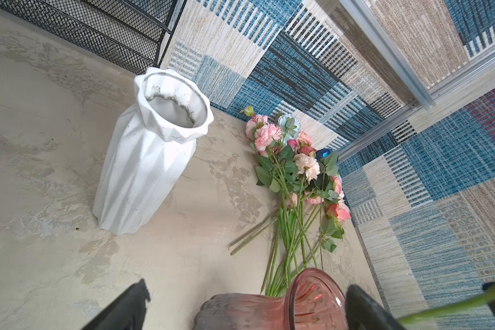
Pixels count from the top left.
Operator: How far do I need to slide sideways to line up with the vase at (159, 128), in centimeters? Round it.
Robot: Left by 7 cm.
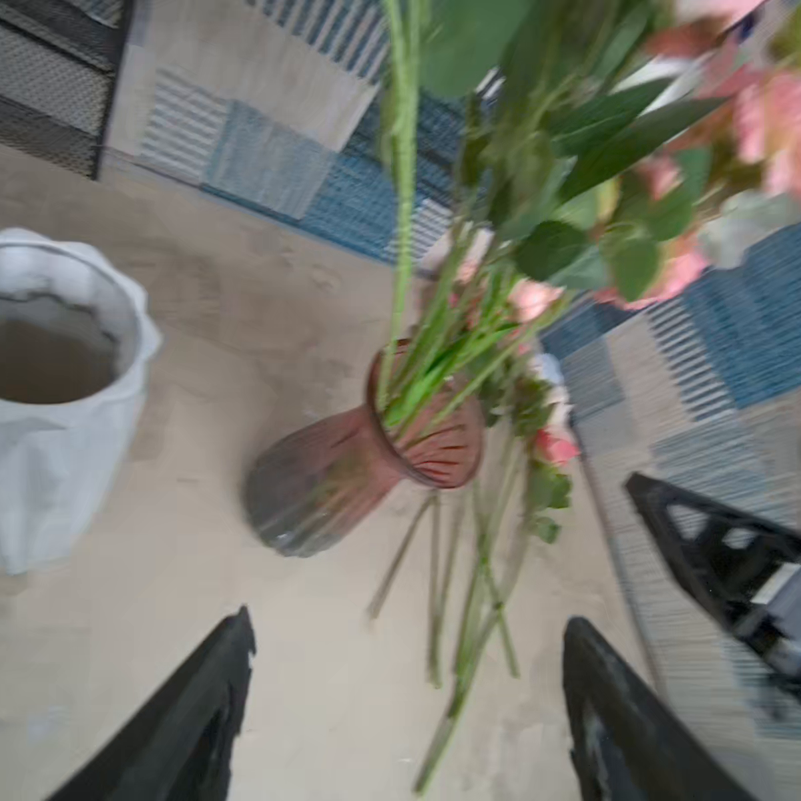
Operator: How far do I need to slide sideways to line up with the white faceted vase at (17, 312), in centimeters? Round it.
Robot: Left by 16 cm.
